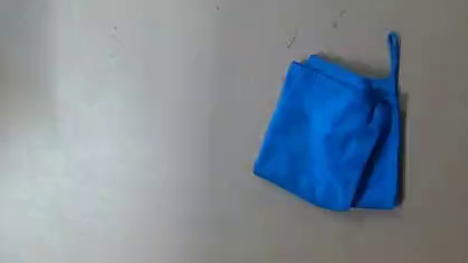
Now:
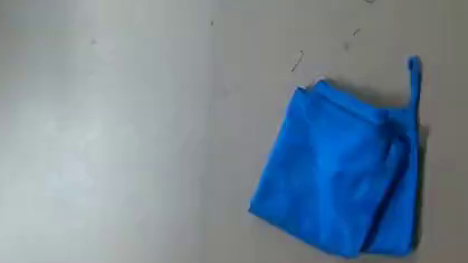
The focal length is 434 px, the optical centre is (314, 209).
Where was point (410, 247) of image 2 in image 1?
[395, 203]
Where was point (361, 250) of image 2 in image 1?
[351, 205]
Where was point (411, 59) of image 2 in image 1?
[391, 35]
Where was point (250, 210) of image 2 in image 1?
[254, 172]
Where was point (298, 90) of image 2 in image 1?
[294, 63]
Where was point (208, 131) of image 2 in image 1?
[215, 103]
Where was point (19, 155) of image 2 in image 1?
[50, 128]
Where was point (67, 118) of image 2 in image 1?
[92, 94]
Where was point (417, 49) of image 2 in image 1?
[395, 25]
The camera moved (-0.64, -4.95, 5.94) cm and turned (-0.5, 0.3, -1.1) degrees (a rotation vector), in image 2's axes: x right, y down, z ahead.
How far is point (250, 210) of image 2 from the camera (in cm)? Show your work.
Match in image 1: (254, 172)
Lens distortion: small
With the camera's turn undone = (254, 172) rotated by (0.5, -0.3, 1.1) degrees = (252, 167)
Disparity in y = 167 - 210 = -43 px
Pixels from centre = 167 - 209 = -42 px
Depth = (focal length * move down - pixels from centre * move ahead) / disparity = (434 * (-4.95) - (-42) * 5.94) / (-43) = (-2148.3 - (-249.48)) / (-43) = -1898.82 / (-43) = 44.2 cm
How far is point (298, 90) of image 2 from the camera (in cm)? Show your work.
Match in image 1: (294, 63)
Lens distortion: small
With the camera's turn undone = (294, 63) rotated by (0.5, -0.3, 1.1) degrees = (295, 58)
Disparity in y = 58 - 90 = -32 px
Pixels from centre = 58 - 209 = -151 px
Depth = (focal length * move down - pixels from centre * move ahead) / disparity = (434 * (-4.95) - (-151) * 5.94) / (-32) = (-2148.3 - (-896.94)) / (-32) = -1251.36 / (-32) = 39.1 cm
